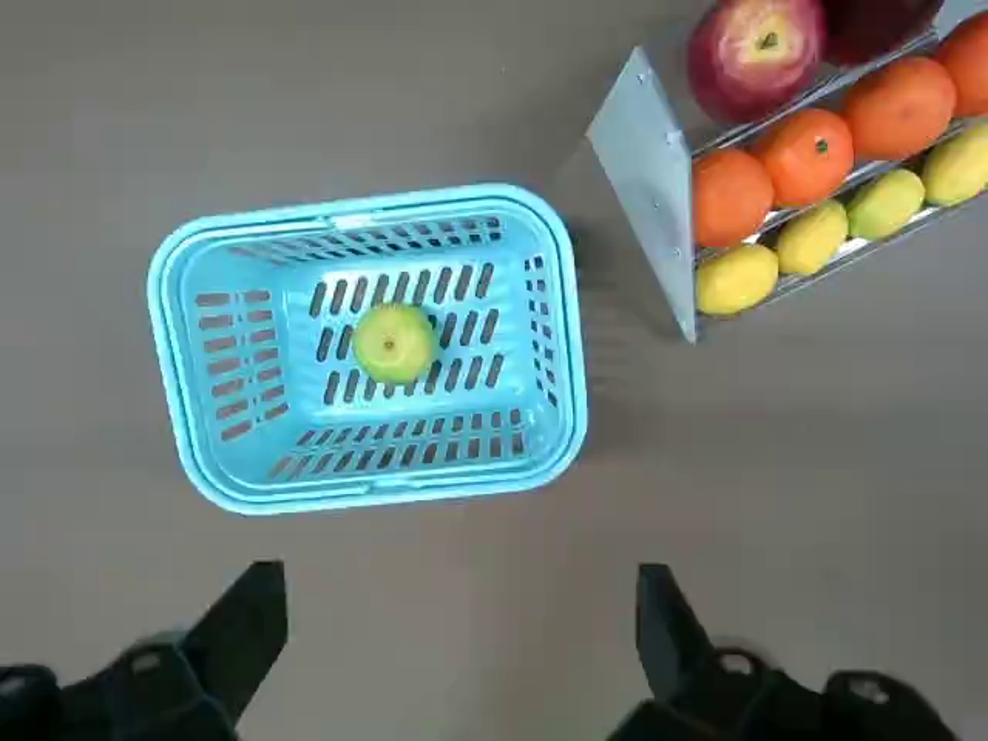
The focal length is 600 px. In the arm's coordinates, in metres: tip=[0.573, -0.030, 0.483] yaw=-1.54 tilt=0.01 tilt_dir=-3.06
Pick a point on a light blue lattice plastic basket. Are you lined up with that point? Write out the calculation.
Light blue lattice plastic basket: pixel (224, 454)
Going straight down, the gripper lands at: (496, 366)
Error right in the picture ≈ -0.225 m
Error up in the picture ≈ -0.055 m
Picture right, in the arm's axes = (cos(yaw), sin(yaw)) = (cos(-1.54), sin(-1.54)) = (0.031, -1.000)
Picture up, in the arm's axes = (-sin(yaw), cos(yaw)) = (1.000, 0.031)
Move = error right * picture right + error up * picture up = -0.225 * (0.031, -1.000) + (-0.055) * (1.000, 0.031) = (-0.062, 0.223) m
Target = tip + move = (0.573, -0.030) + (-0.062, 0.223) = (0.511, 0.193) m
Length of the move = sqrt((-0.062)^2 + 0.223^2) = 0.231 m
Lined up (within 0.02 m)? 0.231 >= 0.02, so no
